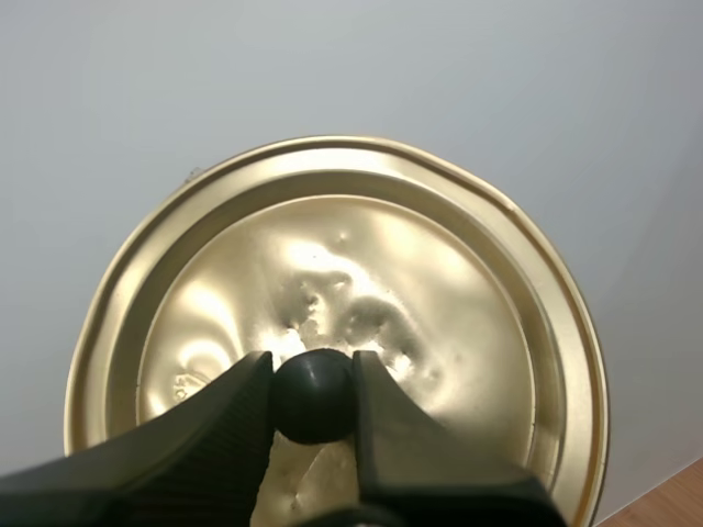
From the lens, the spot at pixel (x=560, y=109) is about thirty-six centimetres away.
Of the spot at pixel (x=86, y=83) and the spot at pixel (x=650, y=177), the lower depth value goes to the spot at pixel (x=86, y=83).
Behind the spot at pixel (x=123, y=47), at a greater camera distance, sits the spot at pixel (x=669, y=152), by eleven centimetres.
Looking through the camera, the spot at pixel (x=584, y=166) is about thirty-eight centimetres away.
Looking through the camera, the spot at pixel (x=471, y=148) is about thirty-six centimetres away.
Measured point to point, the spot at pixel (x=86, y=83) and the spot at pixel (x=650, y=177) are forty-eight centimetres apart.
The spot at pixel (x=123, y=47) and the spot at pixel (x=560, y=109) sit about thirty-four centimetres from each other.
